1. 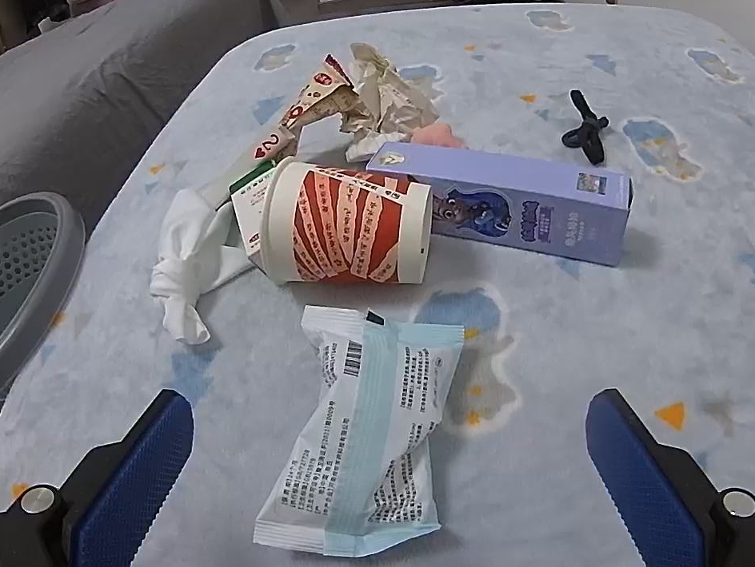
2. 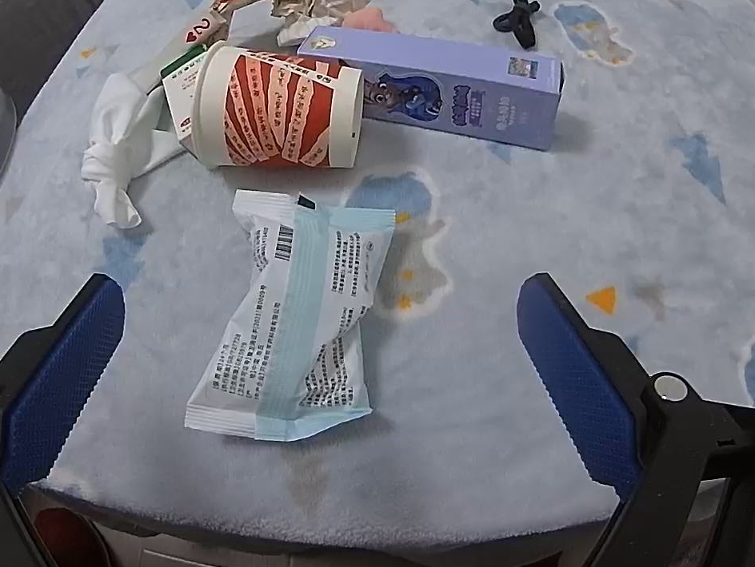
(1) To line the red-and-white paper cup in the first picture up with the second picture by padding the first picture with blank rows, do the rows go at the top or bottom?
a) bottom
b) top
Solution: a
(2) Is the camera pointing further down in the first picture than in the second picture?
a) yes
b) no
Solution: b
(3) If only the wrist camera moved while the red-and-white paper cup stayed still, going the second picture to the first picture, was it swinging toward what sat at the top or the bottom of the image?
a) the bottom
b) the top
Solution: b
